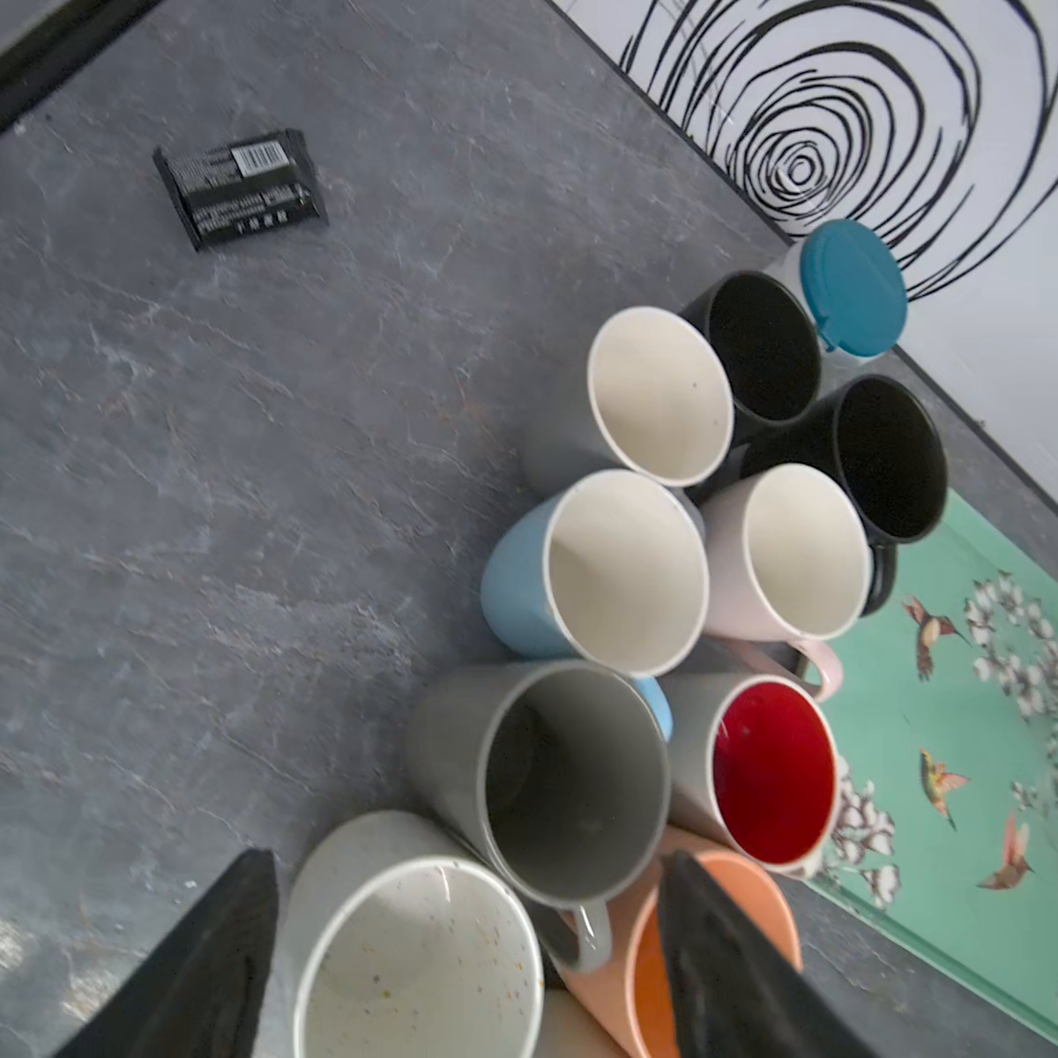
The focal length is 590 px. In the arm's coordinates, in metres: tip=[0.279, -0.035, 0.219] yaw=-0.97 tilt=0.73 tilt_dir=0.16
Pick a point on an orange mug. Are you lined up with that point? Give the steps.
Orange mug: pixel (622, 994)
Spot straight below the gripper: (304, 728)
Offset right in the picture ≈ 0.113 m
Offset up in the picture ≈ -0.088 m
Picture right, in the arm's axes = (cos(yaw), sin(yaw)) = (cos(-0.97), sin(-0.97)) = (0.565, -0.825)
Picture up, in the arm's axes = (-sin(yaw), cos(yaw)) = (0.825, 0.565)
Move = offset right × picture right + offset up × picture up = 0.113 × (0.565, -0.825) + (-0.088) × (0.825, 0.565) = (-0.009, -0.143) m
Goal = tip + move = (0.279, -0.035) + (-0.009, -0.143) = (0.270, -0.178) m
Length of the move = √((-0.009)² + (-0.143)²) = 0.143 m
Lined up (within 0.02 m)? 0.143 ≥ 0.02, so no
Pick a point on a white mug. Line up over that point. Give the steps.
White mug: pixel (411, 960)
Spot straight below the gripper: (304, 728)
Offset right in the picture ≈ 0.055 m
Offset up in the picture ≈ -0.106 m
Picture right, in the arm's axes = (cos(yaw), sin(yaw)) = (cos(-0.97), sin(-0.97)) = (0.565, -0.825)
Picture up, in the arm's axes = (-sin(yaw), cos(yaw)) = (0.825, 0.565)
Move = offset right × picture right + offset up × picture up = 0.055 × (0.565, -0.825) + (-0.106) × (0.825, 0.565) = (-0.056, -0.105) m
Goal = tip + move = (0.279, -0.035) + (-0.056, -0.105) = (0.223, -0.140) m
Length of the move = √((-0.056)² + (-0.105)²) = 0.119 m
Lined up before moving (within 0.02 m)? 0.119 ≥ 0.02, so no
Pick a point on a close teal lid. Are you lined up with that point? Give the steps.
Close teal lid: pixel (852, 273)
Spot straight below the gripper: (304, 728)
Offset right in the picture ≈ 0.311 m
Offset up in the picture ≈ 0.250 m
Picture right, in the arm's axes = (cos(yaw), sin(yaw)) = (cos(-0.97), sin(-0.97)) = (0.565, -0.825)
Picture up, in the arm's axes = (-sin(yaw), cos(yaw)) = (0.825, 0.565)
Move = offset right × picture right + offset up × picture up = 0.311 × (0.565, -0.825) + 0.250 × (0.825, 0.565) = (0.382, -0.115) m
Goal = tip + move = (0.279, -0.035) + (0.382, -0.115) = (0.661, -0.150) m
Length of the move = √(0.382² + (-0.115)²) = 0.399 m
Lined up (within 0.02 m)? 0.399 ≥ 0.02, so no
